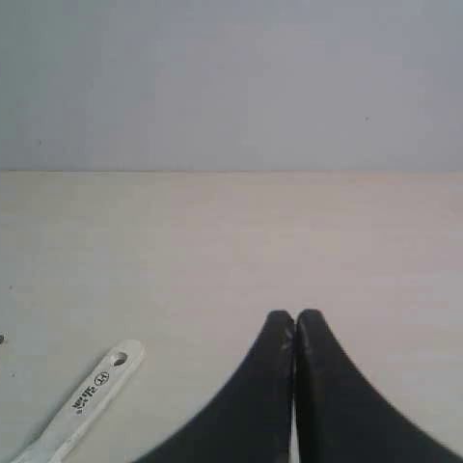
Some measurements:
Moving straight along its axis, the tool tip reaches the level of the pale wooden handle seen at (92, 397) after 6.4 in.
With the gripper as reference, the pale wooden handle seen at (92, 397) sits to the left.
